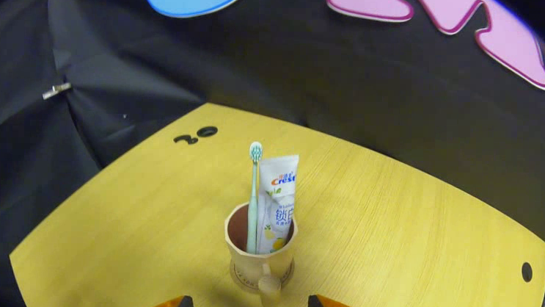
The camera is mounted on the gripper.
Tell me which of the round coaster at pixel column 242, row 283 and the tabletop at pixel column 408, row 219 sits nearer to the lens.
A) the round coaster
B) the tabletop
A) the round coaster
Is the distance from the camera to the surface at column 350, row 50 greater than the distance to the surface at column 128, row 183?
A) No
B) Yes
A) No
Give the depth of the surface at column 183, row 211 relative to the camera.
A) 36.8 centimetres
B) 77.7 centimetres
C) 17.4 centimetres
A) 36.8 centimetres
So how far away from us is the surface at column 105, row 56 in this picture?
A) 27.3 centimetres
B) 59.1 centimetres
B) 59.1 centimetres
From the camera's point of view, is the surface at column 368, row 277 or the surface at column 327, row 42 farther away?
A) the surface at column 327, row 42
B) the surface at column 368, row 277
A) the surface at column 327, row 42
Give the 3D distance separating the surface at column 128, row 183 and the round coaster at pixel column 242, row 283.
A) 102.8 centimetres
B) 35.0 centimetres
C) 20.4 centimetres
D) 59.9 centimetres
B) 35.0 centimetres
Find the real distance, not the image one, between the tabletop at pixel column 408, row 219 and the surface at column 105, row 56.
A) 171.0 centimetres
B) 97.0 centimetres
B) 97.0 centimetres
